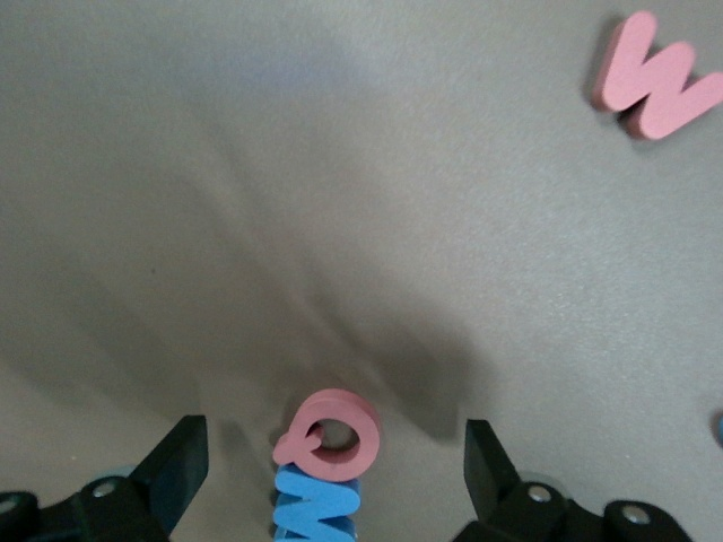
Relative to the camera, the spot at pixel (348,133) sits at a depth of 0.136 m.
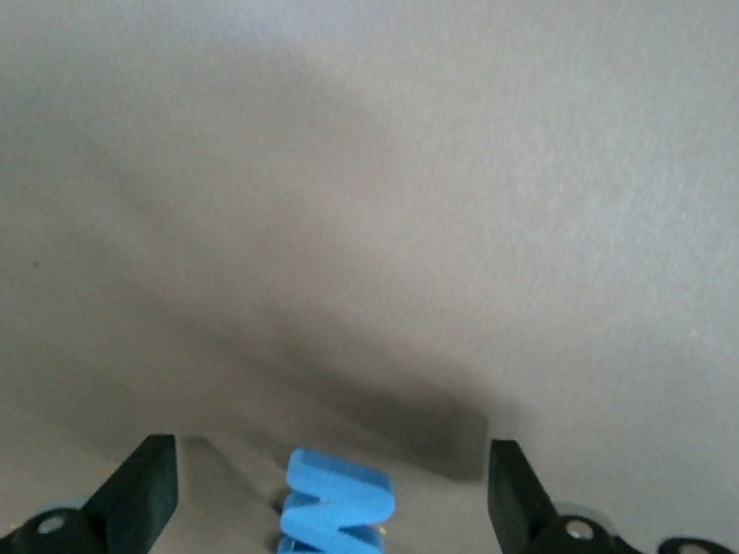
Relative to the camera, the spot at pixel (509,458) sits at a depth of 0.136 m.
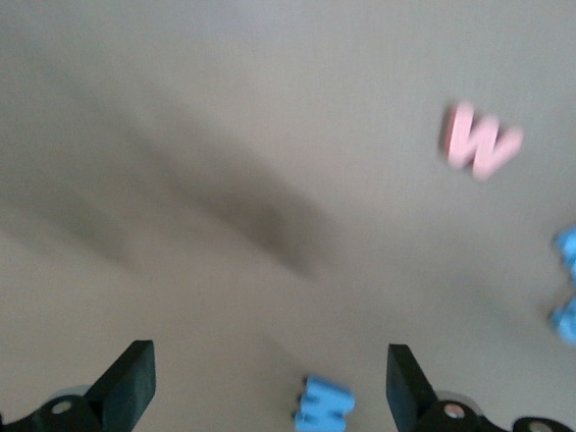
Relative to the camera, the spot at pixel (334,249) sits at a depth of 0.214 m.
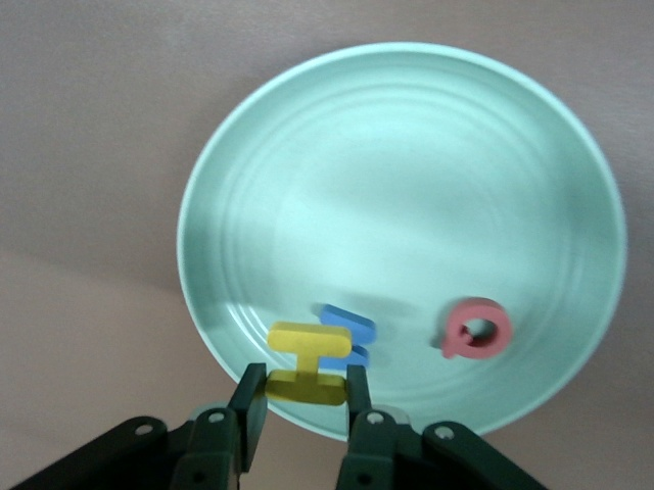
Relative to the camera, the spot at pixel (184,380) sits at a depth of 0.254 m.
